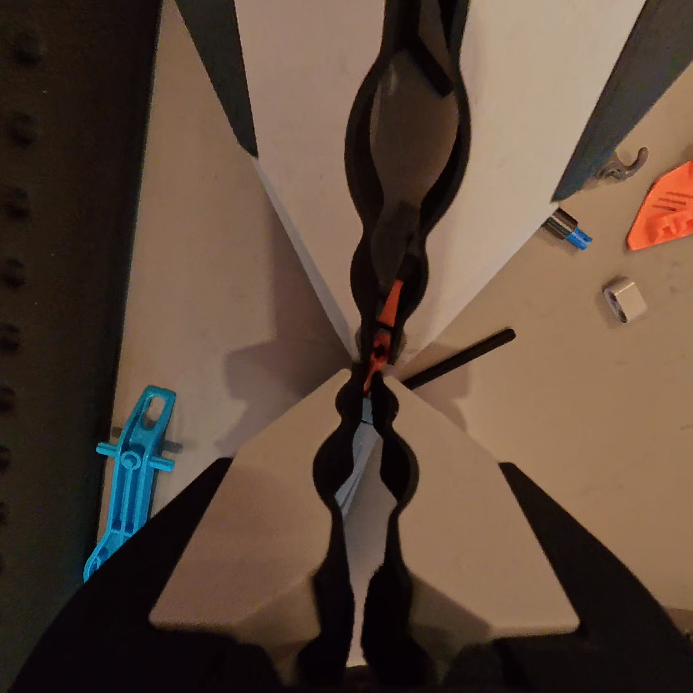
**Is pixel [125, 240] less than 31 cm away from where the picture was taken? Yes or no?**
yes

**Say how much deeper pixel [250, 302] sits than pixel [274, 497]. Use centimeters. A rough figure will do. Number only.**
9

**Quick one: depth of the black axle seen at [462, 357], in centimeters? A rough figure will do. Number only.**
17

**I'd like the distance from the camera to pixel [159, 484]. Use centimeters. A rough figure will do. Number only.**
18

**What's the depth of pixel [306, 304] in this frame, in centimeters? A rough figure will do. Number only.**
18

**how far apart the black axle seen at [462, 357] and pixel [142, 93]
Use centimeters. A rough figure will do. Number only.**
14

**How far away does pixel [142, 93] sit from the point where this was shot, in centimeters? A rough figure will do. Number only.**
17

